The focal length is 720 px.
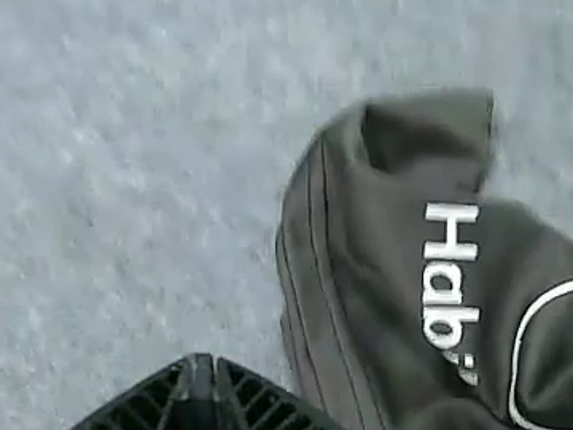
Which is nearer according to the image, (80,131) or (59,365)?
(59,365)

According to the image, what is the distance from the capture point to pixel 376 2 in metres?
0.310

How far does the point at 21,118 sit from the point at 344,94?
132 mm

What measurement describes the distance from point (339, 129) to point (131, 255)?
0.303 feet

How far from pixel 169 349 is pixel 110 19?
14.2 centimetres

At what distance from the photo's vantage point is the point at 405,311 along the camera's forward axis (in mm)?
240

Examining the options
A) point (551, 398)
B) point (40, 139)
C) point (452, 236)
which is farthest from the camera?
point (40, 139)

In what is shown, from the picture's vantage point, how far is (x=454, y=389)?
234 mm

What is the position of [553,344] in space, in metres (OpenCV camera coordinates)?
(0.081, 0.039, 0.223)

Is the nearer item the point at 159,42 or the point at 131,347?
the point at 131,347

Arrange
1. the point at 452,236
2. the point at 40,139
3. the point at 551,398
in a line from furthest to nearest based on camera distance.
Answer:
the point at 40,139, the point at 452,236, the point at 551,398

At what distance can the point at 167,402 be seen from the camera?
0.114m

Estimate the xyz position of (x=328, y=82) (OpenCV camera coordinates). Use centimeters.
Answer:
(1.7, -5.4, 29.8)

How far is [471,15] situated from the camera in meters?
0.308

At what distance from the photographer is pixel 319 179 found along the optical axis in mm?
272

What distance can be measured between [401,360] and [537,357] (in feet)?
0.136

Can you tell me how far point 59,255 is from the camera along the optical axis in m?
0.273

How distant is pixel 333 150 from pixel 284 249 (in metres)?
0.041

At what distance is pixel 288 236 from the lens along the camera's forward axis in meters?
0.270

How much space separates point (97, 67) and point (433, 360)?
0.583 ft

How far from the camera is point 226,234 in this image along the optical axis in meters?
0.276

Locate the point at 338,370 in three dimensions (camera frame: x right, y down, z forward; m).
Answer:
(0.017, 0.052, 0.242)
